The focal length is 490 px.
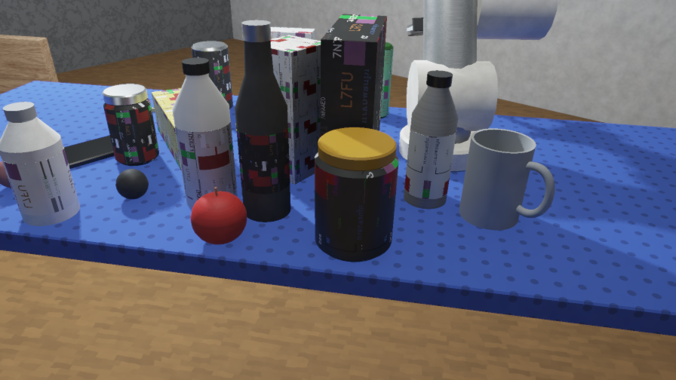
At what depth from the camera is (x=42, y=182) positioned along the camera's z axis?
1.831 ft

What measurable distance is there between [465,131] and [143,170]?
1.584 ft

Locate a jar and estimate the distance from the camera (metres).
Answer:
(354, 193), 0.483 metres

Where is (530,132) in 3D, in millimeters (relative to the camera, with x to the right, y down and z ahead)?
(347, -104, 873)

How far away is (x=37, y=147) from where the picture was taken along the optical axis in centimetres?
54.2

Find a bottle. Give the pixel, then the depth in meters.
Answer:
[37, 167], 0.549 meters

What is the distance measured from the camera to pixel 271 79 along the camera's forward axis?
532 millimetres

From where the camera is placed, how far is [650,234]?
591 millimetres

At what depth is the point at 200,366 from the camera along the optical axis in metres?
1.330

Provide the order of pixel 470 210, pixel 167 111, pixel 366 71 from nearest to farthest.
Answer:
pixel 366 71
pixel 470 210
pixel 167 111

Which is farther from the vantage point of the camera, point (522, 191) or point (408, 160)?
point (408, 160)

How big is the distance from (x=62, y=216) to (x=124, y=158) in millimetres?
148

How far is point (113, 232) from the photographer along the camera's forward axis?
57.2cm

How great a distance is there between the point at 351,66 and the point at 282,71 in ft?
0.434

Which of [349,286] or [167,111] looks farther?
[167,111]

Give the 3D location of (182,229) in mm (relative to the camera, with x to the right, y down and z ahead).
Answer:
(-186, 47, 581)

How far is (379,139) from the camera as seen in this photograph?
508 millimetres

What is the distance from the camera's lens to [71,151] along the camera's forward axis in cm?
74.7

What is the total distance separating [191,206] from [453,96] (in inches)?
15.28
